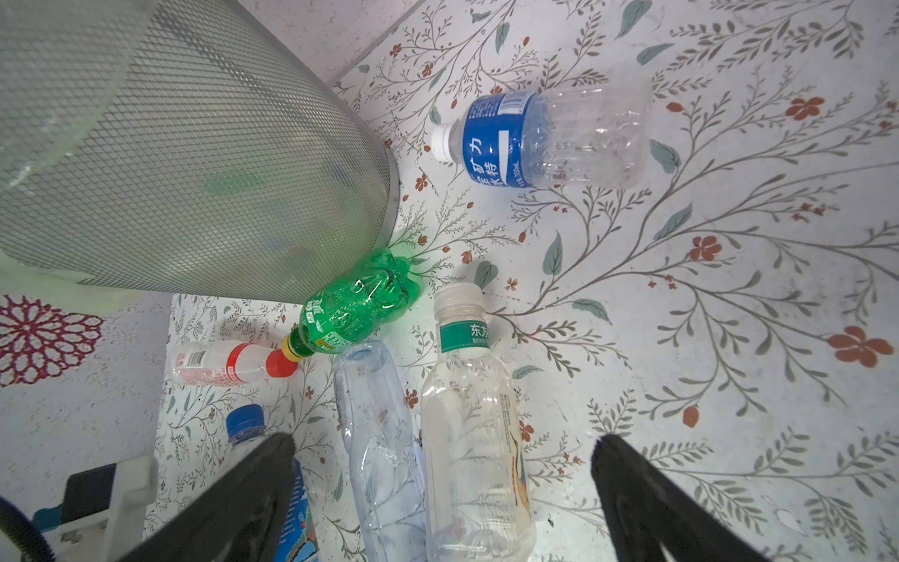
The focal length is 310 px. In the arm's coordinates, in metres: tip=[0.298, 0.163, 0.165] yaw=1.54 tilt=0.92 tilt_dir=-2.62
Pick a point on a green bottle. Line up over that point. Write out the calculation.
Green bottle: at (372, 295)
Going straight down, the gripper lands at: (572, 411)
Gap right in the picture ≈ -0.148 m
Gap up in the picture ≈ 0.083 m
Picture right, in the arm's axes = (cos(yaw), sin(yaw)) = (cos(1.54), sin(1.54)) = (0.031, 1.000)
Picture up, in the arm's axes = (-sin(yaw), cos(yaw)) = (-1.000, 0.031)
Move = gap right * picture right + gap up * picture up = -0.148 * (0.031, 1.000) + 0.083 * (-1.000, 0.031) = (-0.088, -0.145) m
New position = tip + move = (0.298, 0.163) + (-0.088, -0.145) = (0.210, 0.018) m
Distance to move = sqrt((-0.088)^2 + (-0.145)^2) = 0.170 m
Lined up before the move (within 0.02 m)? 0.170 >= 0.02, so no
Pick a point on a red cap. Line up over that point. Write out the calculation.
Red cap: at (279, 366)
Going straight down, the gripper lands at: (572, 411)
Gap right in the picture ≈ -0.313 m
Gap up in the picture ≈ 0.028 m
Picture right, in the arm's axes = (cos(yaw), sin(yaw)) = (cos(1.54), sin(1.54)) = (0.031, 1.000)
Picture up, in the arm's axes = (-sin(yaw), cos(yaw)) = (-1.000, 0.031)
Move = gap right * picture right + gap up * picture up = -0.313 * (0.031, 1.000) + 0.028 * (-1.000, 0.031) = (-0.038, -0.312) m
New position = tip + move = (0.298, 0.163) + (-0.038, -0.312) = (0.260, -0.149) m
Distance to move = sqrt((-0.038)^2 + (-0.312)^2) = 0.314 m
Lined up before the move (within 0.02 m)? 0.314 >= 0.02, so no
